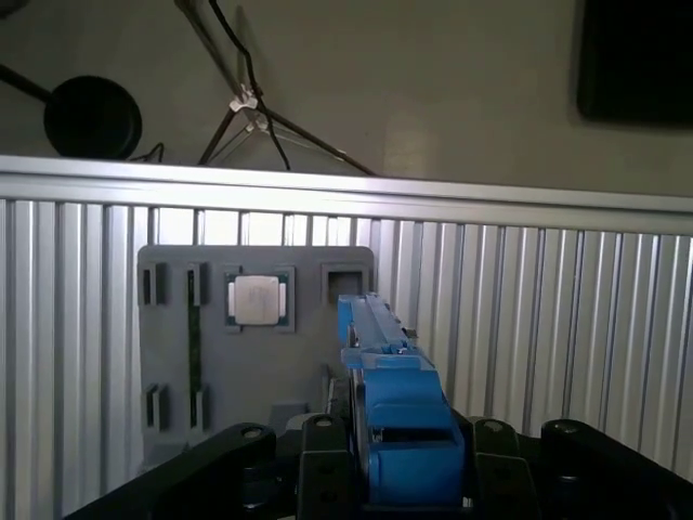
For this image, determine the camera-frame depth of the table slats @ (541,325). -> 41.1 cm.
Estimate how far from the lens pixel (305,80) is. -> 117.9 cm.
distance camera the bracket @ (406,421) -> 10.6 cm.
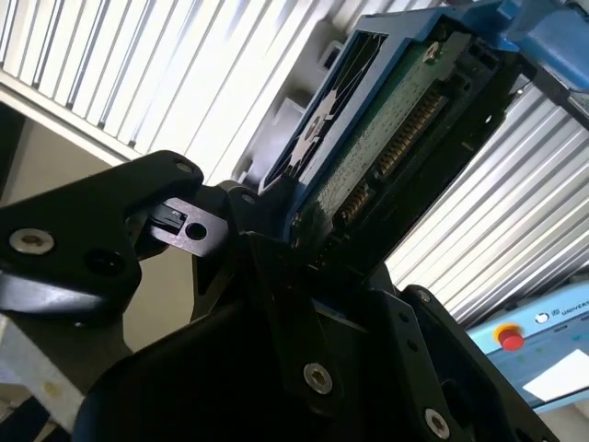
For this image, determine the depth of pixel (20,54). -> 40.4 cm.
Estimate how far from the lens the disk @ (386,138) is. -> 10.4 cm.
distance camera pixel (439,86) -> 9.5 cm.
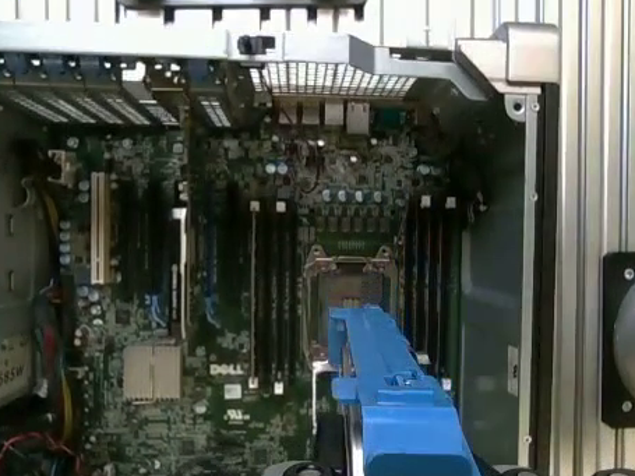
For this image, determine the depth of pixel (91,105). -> 38.5 cm.
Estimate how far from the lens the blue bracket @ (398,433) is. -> 10.7 cm.
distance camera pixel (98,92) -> 35.3 cm.
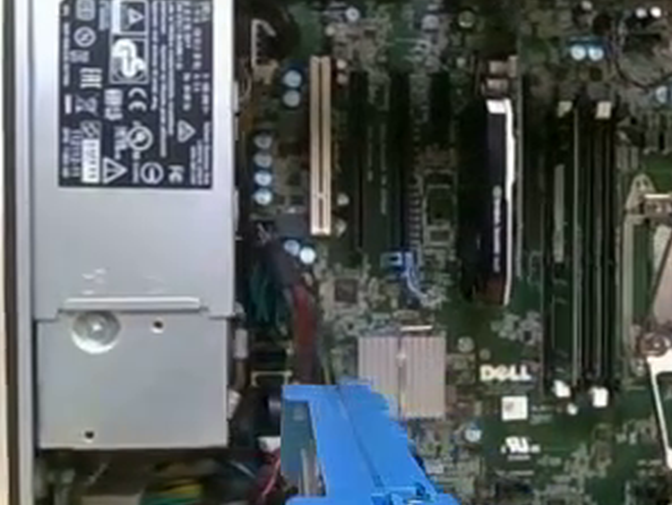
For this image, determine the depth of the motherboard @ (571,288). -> 46.8 cm.
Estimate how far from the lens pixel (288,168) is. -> 45.5 cm.
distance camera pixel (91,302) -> 29.8 cm.
